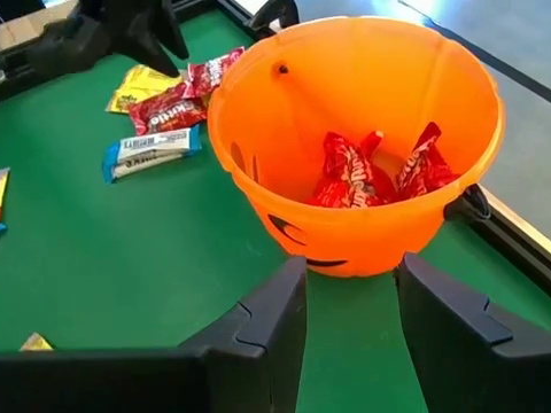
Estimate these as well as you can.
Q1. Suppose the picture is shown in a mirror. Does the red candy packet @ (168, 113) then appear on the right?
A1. Yes.

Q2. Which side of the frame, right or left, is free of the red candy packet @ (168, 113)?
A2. Right.

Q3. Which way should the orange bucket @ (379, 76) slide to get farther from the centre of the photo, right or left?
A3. Right.

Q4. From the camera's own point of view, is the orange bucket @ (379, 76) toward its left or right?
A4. Right.

